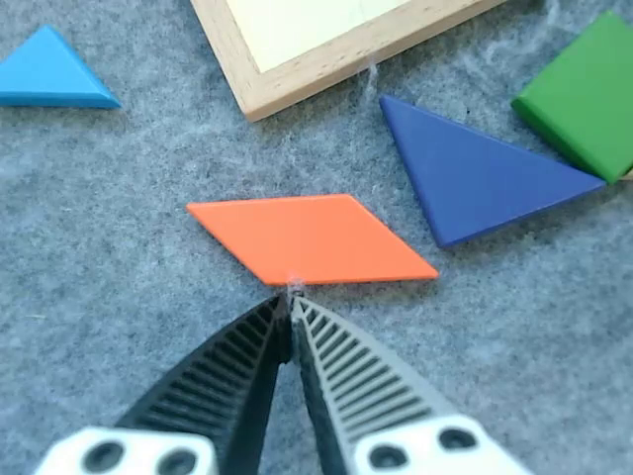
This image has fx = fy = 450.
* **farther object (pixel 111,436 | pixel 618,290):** Pixel 618,290
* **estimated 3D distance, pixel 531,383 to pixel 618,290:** 36 mm
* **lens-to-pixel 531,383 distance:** 125 mm
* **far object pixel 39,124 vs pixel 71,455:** Pixel 39,124
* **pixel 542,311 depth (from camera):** 127 mm
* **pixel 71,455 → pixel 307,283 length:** 71 mm
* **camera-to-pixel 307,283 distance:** 126 mm
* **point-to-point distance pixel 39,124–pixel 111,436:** 118 mm
